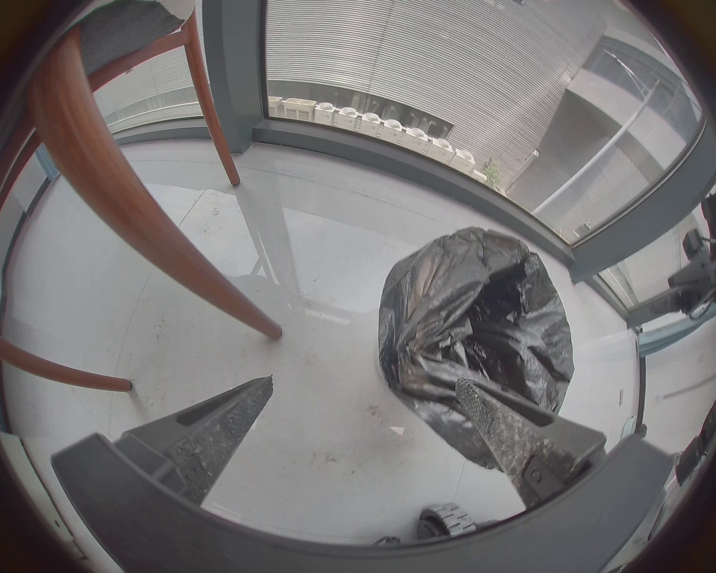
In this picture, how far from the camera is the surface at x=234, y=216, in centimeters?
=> 40.5 centimeters.
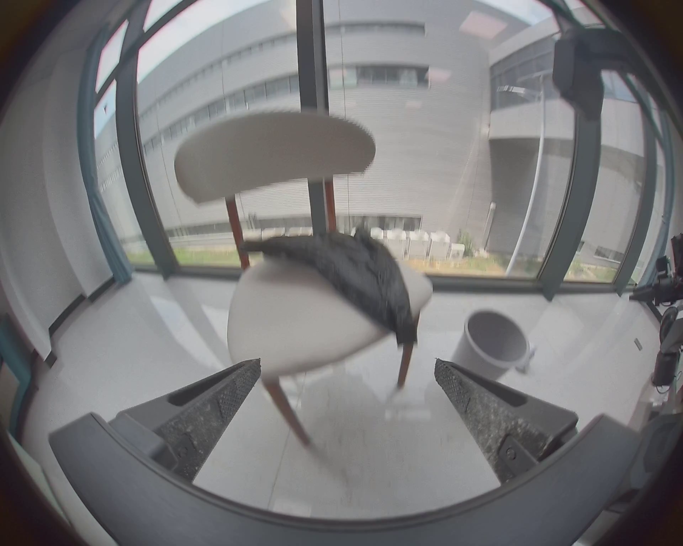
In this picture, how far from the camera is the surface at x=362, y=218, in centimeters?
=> 92.4 centimeters.
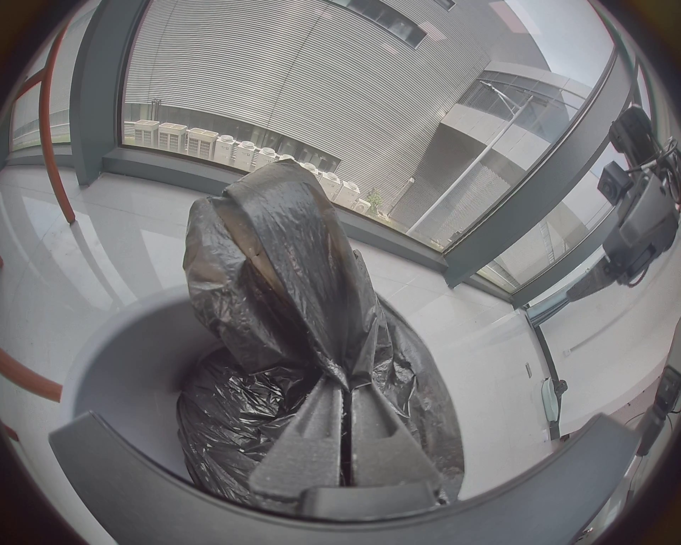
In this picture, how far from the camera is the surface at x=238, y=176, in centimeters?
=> 45.9 centimeters.
